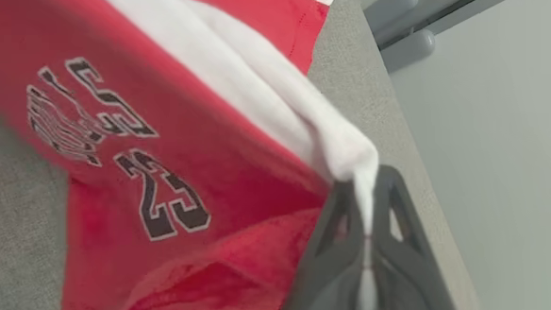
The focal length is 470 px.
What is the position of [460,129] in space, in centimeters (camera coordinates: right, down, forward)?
(27.5, -3.8, 66.3)

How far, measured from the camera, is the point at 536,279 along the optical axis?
63.5 centimetres

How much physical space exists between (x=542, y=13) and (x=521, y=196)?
253 millimetres

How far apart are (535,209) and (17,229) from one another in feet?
2.01

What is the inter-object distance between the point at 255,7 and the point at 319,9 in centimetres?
6.1

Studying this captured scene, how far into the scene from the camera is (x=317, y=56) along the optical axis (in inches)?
13.16

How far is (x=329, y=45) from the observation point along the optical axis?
346mm

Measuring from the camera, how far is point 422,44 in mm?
667

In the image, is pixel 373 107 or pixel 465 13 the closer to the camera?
pixel 373 107

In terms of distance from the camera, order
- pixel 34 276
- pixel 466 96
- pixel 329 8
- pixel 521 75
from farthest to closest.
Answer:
pixel 466 96 > pixel 521 75 > pixel 329 8 > pixel 34 276

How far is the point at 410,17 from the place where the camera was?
2.229ft

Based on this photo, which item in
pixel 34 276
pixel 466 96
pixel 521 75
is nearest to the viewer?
pixel 34 276

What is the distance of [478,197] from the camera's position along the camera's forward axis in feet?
2.20

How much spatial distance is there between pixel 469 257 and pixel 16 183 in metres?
0.67

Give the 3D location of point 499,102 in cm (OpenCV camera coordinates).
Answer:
(30.8, -7.2, 60.3)

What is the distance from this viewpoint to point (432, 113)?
69.7cm

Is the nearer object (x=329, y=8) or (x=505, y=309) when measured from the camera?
(x=329, y=8)

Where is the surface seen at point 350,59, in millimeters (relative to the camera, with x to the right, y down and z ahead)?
(58, -75, 359)

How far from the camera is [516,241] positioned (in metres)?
0.64

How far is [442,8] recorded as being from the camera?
0.64 metres

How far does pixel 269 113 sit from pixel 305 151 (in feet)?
0.04

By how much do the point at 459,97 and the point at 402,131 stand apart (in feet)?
1.05

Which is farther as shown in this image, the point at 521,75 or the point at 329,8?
the point at 521,75
